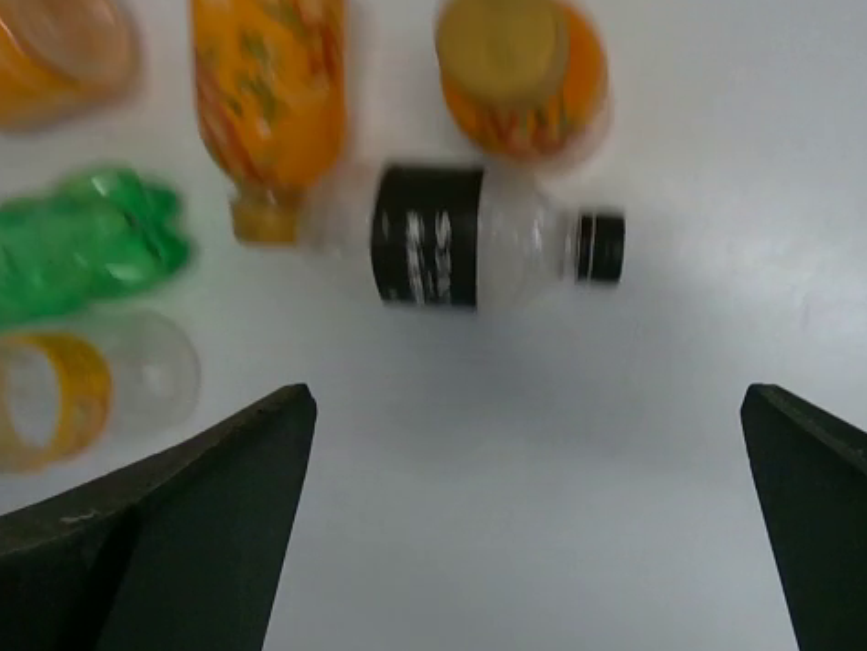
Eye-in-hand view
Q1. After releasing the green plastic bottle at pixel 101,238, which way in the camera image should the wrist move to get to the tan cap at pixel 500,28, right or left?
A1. Right.

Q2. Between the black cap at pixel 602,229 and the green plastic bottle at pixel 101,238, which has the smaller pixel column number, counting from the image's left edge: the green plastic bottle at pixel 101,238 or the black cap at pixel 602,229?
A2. The green plastic bottle.

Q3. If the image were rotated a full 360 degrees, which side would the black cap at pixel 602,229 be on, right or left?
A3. Right.

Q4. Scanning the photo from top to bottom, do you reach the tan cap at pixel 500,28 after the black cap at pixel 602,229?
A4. No.

